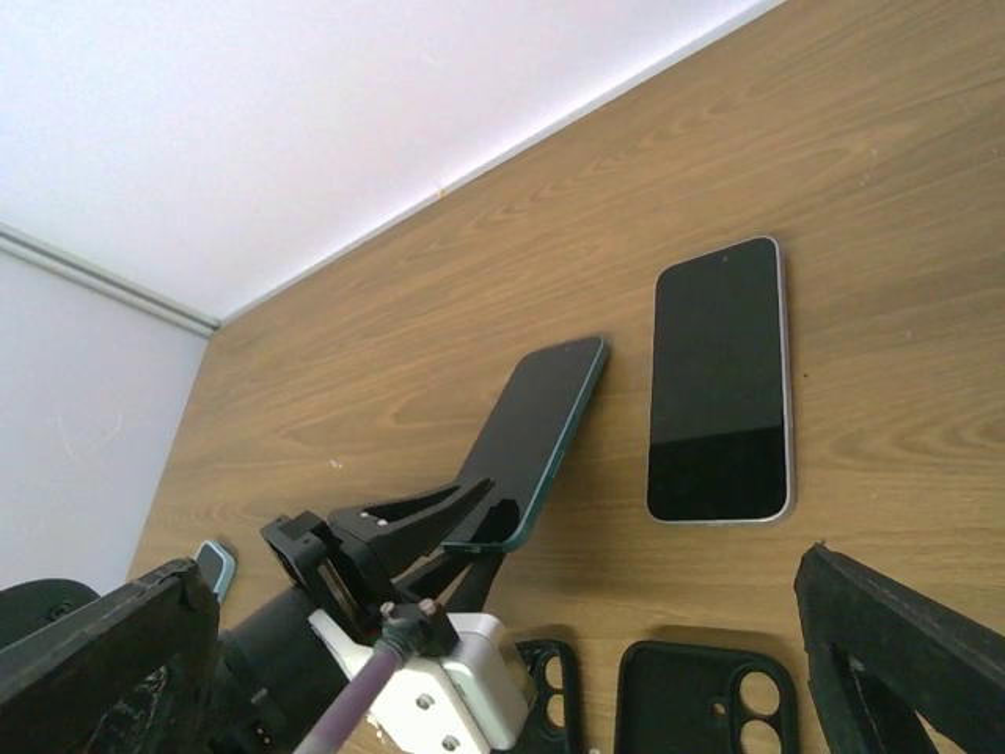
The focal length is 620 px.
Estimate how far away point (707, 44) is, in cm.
41.8
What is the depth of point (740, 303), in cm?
31.1
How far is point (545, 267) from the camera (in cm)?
44.3
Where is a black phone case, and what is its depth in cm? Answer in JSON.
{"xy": [671, 684], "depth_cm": 26.8}
